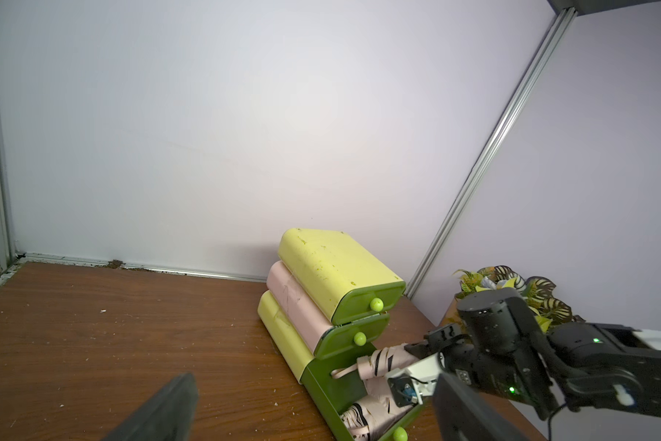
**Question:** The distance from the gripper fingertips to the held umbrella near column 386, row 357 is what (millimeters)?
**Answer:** Close to 371 mm.

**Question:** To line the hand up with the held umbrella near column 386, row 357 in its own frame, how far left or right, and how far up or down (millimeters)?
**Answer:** It's 131 mm right and 266 mm down in the gripper's frame.

